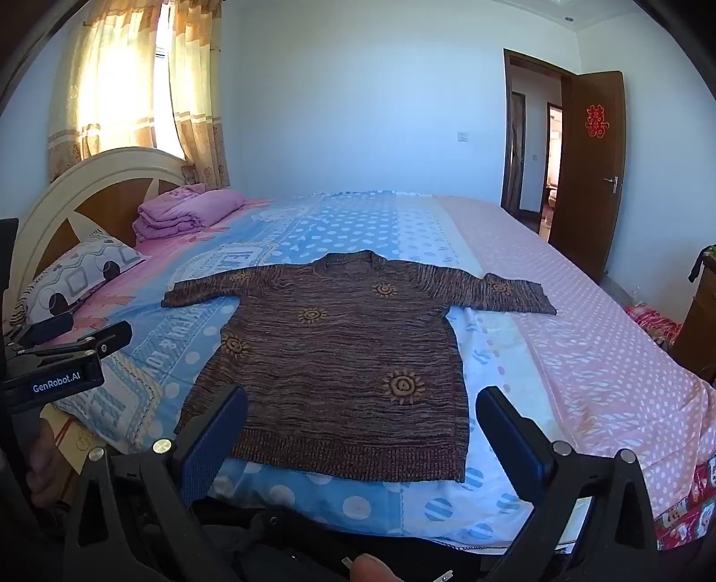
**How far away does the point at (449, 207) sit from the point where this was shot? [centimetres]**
About 111.5 centimeters

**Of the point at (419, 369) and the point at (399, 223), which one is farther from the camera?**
The point at (399, 223)

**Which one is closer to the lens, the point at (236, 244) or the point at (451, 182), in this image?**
The point at (236, 244)

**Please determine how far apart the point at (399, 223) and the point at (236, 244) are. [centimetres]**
About 52.8 centimeters

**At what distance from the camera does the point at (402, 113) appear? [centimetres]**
About 178.6 centimeters

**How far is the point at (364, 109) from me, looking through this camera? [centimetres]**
About 178.7 centimeters

